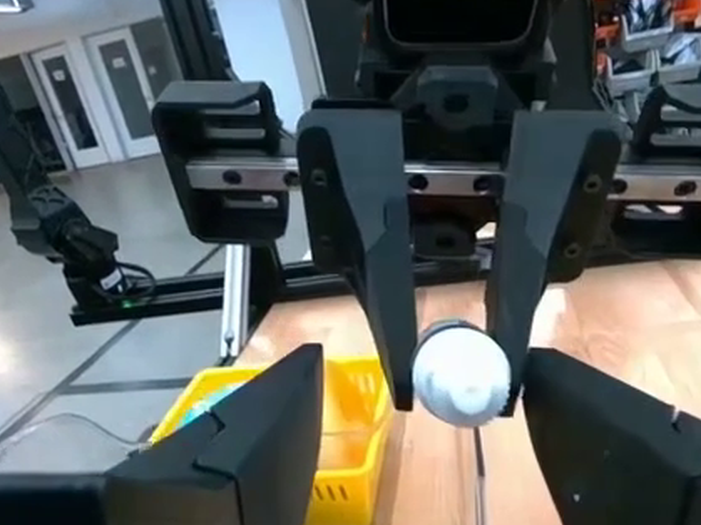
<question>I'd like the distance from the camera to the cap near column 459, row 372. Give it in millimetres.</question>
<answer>Maybe 91 mm.</answer>
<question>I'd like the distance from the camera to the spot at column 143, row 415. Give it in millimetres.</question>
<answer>Maybe 1969 mm.</answer>
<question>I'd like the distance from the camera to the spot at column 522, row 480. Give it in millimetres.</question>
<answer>Maybe 319 mm.</answer>
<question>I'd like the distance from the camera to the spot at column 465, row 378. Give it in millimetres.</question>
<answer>Maybe 90 mm.</answer>
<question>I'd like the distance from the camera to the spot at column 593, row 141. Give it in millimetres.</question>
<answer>Maybe 137 mm.</answer>
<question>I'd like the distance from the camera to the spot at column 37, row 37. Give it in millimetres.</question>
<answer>Maybe 4575 mm.</answer>
